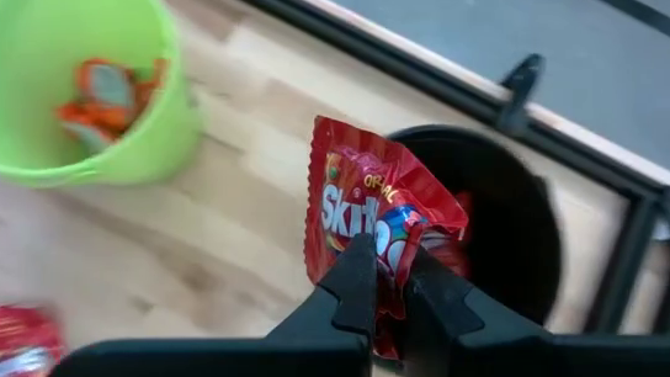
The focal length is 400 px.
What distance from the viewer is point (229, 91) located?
0.367 meters

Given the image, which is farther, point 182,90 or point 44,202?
point 44,202

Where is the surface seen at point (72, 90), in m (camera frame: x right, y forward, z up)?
(-0.212, 0.332, 0.079)

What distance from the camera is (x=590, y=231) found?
0.341m

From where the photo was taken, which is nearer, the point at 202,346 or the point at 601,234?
the point at 202,346

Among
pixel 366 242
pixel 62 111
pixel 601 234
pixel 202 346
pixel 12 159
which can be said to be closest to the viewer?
pixel 202 346

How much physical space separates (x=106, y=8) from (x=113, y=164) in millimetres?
129

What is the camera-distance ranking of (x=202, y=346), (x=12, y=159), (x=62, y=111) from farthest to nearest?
(x=62, y=111) → (x=12, y=159) → (x=202, y=346)

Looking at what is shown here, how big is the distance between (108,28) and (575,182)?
1.343 feet

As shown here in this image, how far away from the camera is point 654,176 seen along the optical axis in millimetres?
338

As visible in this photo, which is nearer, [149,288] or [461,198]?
[461,198]

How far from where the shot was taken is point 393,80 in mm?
370

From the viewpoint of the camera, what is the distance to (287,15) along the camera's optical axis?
14.72 inches

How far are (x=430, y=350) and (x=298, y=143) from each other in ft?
0.990

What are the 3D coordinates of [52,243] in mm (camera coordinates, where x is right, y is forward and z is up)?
(-232, 338, -45)

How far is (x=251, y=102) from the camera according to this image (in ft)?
1.197

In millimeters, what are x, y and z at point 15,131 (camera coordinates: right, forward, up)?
(-225, 293, 40)

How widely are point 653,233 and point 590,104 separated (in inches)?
44.96

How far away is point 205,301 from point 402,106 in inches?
9.37

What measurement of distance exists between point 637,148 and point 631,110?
0.131 m

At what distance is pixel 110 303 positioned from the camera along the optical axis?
0.329 meters

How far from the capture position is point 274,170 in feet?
1.157

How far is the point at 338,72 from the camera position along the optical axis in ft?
1.219
